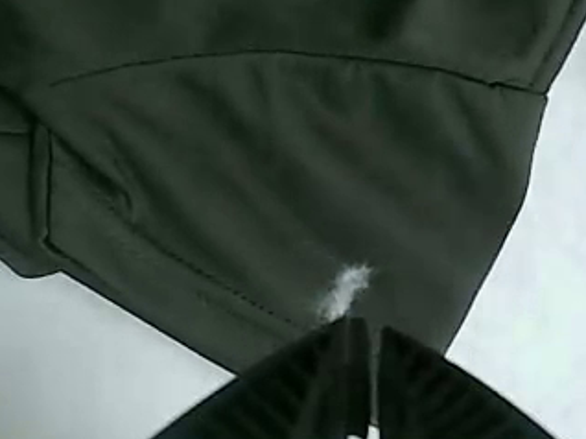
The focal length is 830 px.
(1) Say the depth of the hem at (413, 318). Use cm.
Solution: Somewhere near 23.6 cm.
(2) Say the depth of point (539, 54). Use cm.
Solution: Somewhere near 21.2 cm.
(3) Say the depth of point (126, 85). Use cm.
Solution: Somewhere near 22.7 cm.
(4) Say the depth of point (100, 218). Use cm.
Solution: Somewhere near 23.9 cm.
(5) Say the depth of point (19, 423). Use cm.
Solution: Somewhere near 25.7 cm.
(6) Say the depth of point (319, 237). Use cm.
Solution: Somewhere near 23.3 cm.
